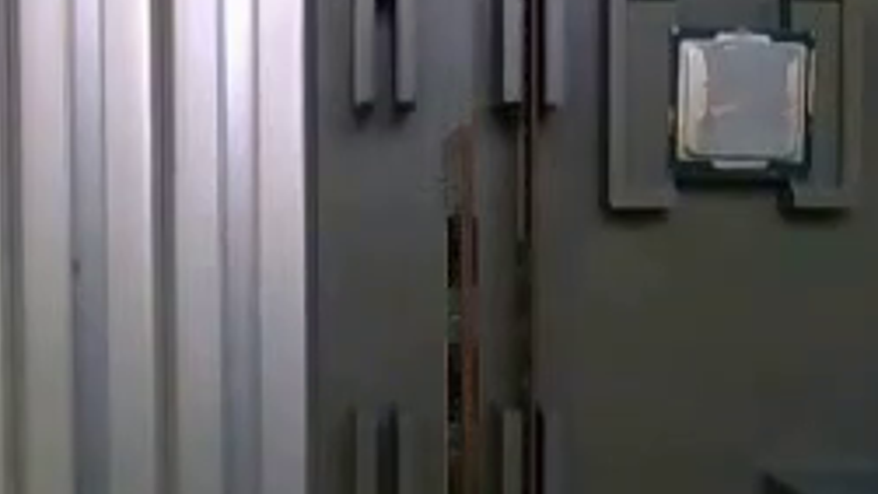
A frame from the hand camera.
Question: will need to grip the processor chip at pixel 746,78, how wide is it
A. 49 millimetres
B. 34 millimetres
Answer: B

